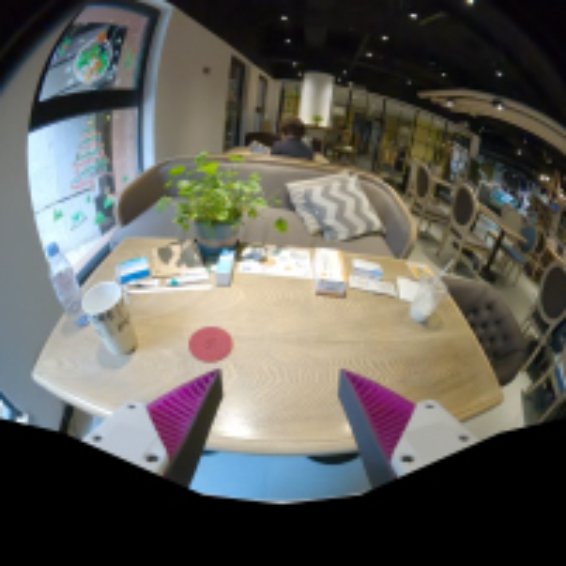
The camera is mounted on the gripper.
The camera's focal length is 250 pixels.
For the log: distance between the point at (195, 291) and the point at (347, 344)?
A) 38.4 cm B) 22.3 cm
A
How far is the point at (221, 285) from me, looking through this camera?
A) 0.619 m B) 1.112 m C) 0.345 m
A
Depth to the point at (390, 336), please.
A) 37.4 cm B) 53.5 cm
B
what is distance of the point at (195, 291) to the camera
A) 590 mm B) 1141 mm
A
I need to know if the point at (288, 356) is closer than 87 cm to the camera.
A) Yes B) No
A
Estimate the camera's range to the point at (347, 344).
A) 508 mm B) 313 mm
A
